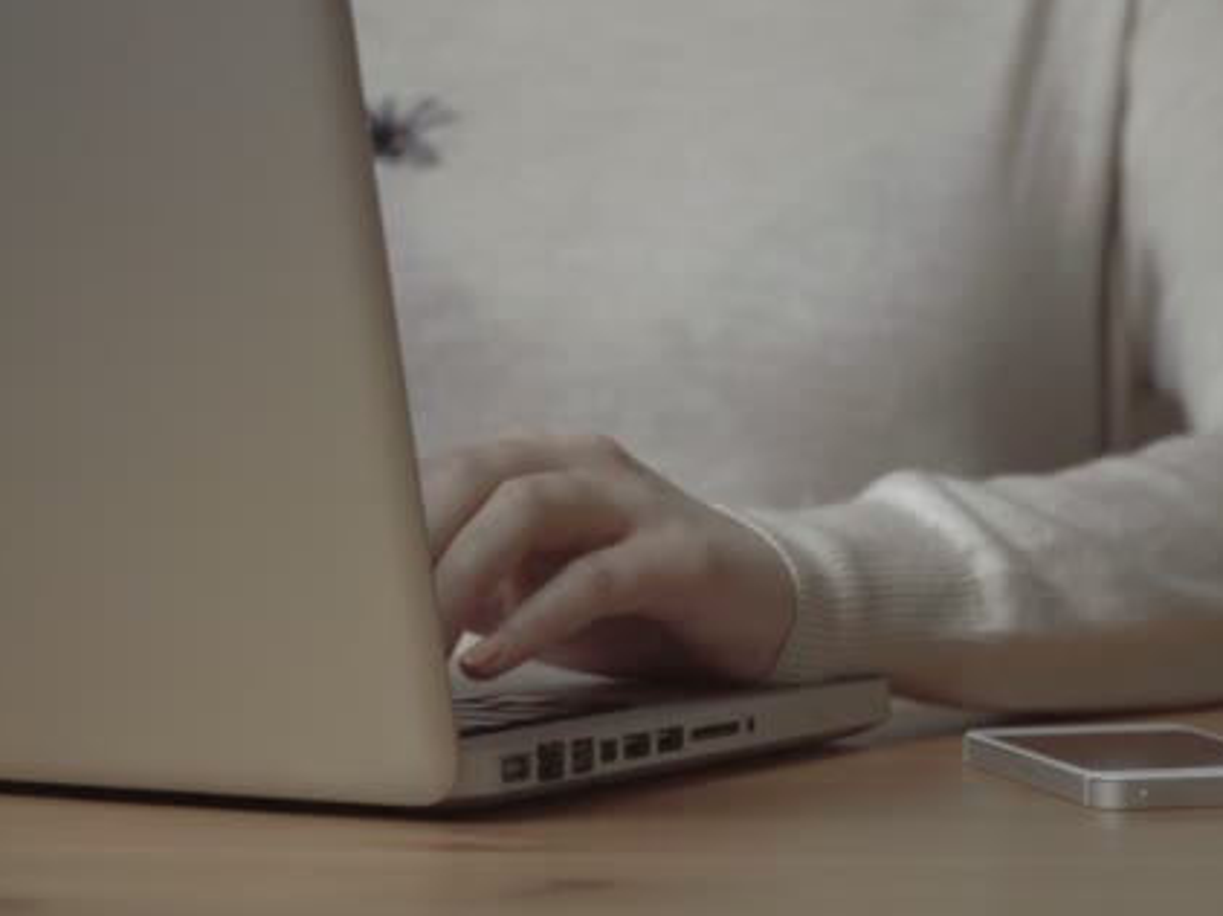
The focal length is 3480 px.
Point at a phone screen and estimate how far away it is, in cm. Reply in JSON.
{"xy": [1140, 749], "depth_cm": 110.2}
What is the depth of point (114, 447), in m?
0.975
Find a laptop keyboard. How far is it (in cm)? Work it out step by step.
Location: (526, 711)
Endpoints: (456, 717), (624, 702)
Size in pixels = √((624 − 456)² + (717 − 702)²) = 169 px
Physical size ≈ 5.3 cm
Distance from the camera = focal length × physical size / size in pixels = 3480 × 5.3 / 169 = 109.1 cm
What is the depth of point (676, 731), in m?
1.102
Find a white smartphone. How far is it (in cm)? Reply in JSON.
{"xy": [1146, 766], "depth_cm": 105.4}
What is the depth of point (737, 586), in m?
1.192
